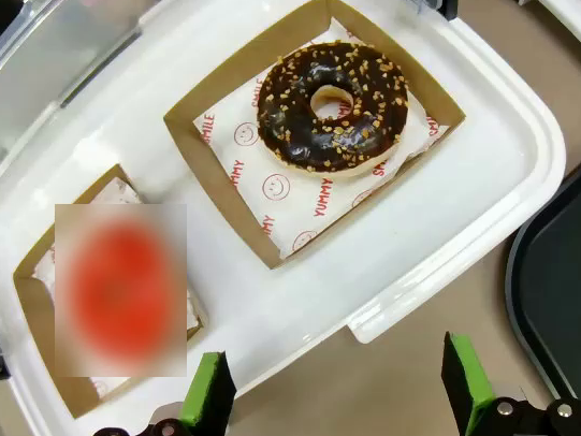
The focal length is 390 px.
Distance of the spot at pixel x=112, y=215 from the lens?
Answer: Its depth is about 255 millimeters.
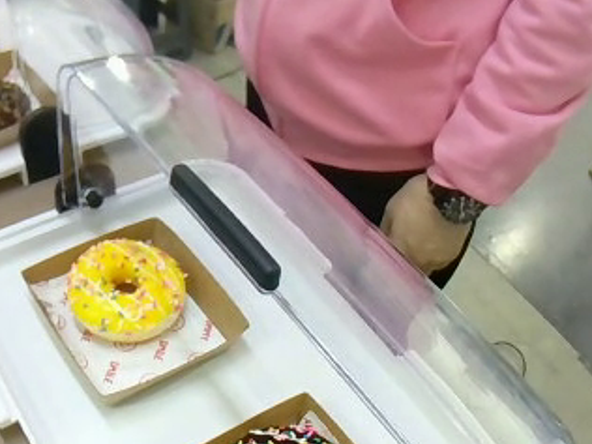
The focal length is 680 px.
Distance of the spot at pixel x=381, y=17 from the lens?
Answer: Its depth is about 543 millimeters.
